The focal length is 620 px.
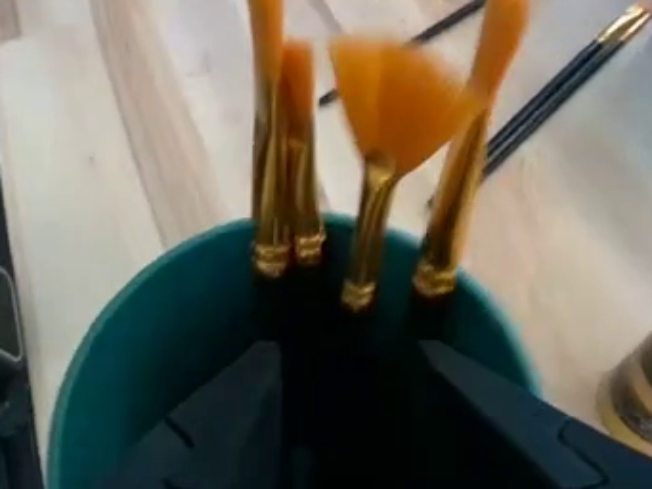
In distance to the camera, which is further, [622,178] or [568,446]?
[622,178]

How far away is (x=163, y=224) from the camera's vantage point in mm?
275

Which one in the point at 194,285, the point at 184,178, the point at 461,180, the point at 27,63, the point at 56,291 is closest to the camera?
the point at 461,180

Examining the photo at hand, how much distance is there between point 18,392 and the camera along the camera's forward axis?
0.763 ft

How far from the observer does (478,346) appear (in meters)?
0.111

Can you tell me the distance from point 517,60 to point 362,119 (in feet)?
0.820

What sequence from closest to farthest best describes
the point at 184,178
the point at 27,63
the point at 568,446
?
the point at 568,446 → the point at 184,178 → the point at 27,63

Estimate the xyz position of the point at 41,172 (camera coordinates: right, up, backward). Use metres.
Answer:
(-0.136, 0.034, -0.292)

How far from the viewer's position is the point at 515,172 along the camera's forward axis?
11.03 inches

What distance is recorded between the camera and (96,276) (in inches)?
10.32

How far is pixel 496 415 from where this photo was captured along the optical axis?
2.99 inches

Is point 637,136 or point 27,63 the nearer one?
point 637,136

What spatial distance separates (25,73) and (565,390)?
0.996ft

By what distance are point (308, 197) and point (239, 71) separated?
23.5cm

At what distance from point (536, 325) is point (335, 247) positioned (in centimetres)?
15.7

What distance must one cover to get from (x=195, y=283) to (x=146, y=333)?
1.4 centimetres

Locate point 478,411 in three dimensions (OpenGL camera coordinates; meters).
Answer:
(0.019, -0.021, -0.078)

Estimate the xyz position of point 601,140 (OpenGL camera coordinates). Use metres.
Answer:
(0.124, 0.047, -0.287)

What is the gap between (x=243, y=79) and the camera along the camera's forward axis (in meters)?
0.317

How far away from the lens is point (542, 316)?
245 mm

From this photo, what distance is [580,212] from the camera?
268mm

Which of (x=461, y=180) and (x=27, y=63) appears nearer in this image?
(x=461, y=180)

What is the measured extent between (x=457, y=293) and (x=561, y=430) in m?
0.041
